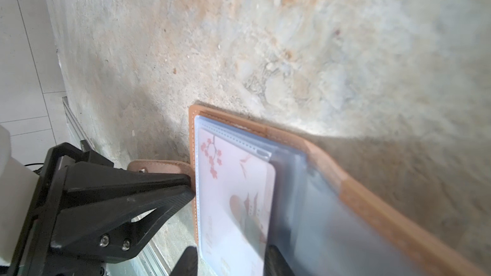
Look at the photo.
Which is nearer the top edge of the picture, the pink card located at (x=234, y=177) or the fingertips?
The pink card located at (x=234, y=177)
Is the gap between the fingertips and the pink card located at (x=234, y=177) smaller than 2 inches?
Yep
